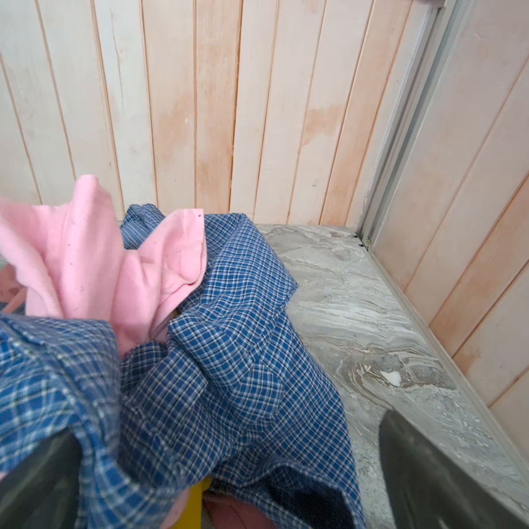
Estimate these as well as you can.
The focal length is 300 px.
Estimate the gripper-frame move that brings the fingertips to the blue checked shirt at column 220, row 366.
0.7 cm to the left, then 5.4 cm down, then 7.7 cm forward
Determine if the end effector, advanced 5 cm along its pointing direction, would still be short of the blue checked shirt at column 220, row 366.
yes
